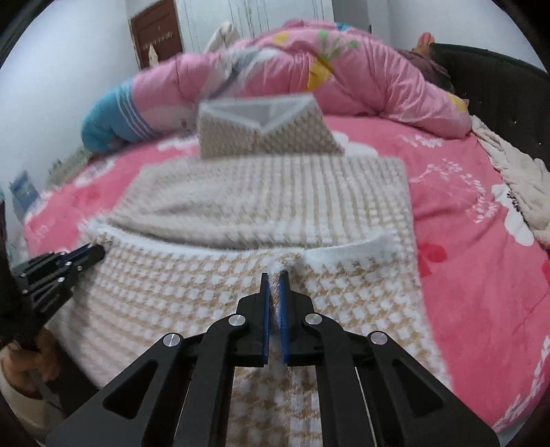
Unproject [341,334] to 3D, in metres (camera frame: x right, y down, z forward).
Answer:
(0.024, 0.038, 0.066)

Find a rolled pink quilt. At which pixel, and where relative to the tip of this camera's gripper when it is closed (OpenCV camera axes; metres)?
[361,76], offset (0.249, -0.464, 0.320)

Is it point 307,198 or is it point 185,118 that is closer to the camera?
point 307,198

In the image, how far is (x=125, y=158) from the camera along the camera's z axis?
0.57 meters

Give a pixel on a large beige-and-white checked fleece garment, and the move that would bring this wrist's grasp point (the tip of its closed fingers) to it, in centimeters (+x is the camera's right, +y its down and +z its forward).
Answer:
[193,296], offset (-6.5, 1.9, 2.6)

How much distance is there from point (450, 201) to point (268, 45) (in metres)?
0.64

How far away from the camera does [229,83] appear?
1.728ft

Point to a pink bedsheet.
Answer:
(481,275)

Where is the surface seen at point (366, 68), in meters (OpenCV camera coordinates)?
(0.263, -0.446, 0.429)

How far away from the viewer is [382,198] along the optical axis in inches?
8.37

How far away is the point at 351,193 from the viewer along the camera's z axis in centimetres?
22.5

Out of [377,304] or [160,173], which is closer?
[377,304]

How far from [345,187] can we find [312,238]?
0.09m

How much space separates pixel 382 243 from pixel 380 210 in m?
0.06

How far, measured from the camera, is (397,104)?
0.45 m

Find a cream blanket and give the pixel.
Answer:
[516, 186]

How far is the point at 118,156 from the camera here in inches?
24.01

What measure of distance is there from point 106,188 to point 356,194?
1.817 feet

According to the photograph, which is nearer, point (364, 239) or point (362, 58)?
point (364, 239)

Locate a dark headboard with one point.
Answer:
(498, 79)

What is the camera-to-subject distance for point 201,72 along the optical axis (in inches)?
19.29

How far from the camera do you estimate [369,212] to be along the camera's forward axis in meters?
0.20
